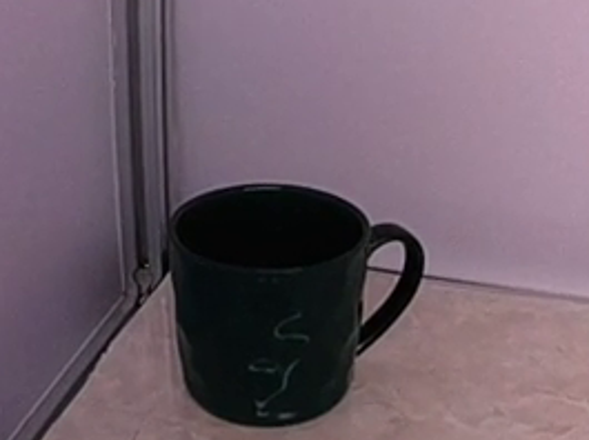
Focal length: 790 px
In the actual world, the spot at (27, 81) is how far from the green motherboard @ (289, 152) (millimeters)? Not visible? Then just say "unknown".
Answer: unknown
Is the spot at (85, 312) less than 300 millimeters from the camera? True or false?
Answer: False
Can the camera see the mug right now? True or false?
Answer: True
